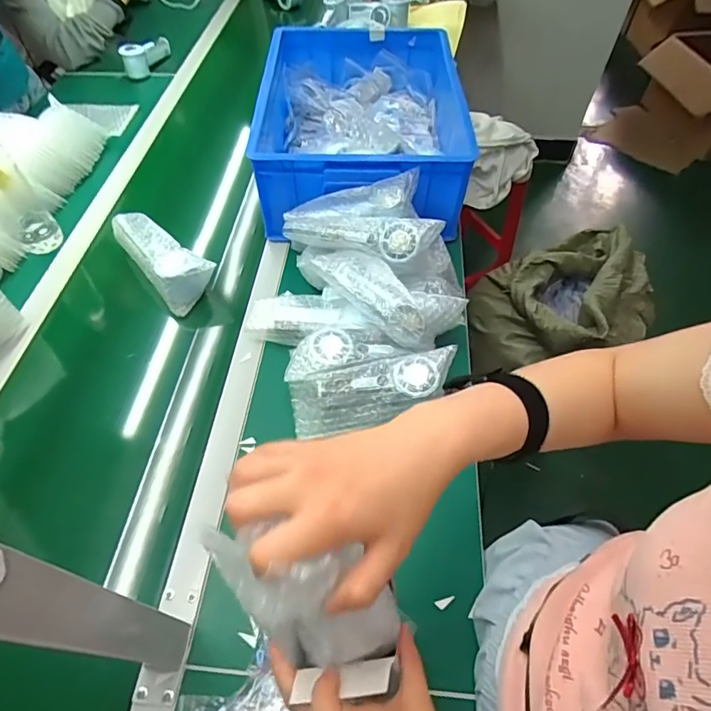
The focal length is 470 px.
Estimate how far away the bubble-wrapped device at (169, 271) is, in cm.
73.1
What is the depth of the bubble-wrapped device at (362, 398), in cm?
58.9
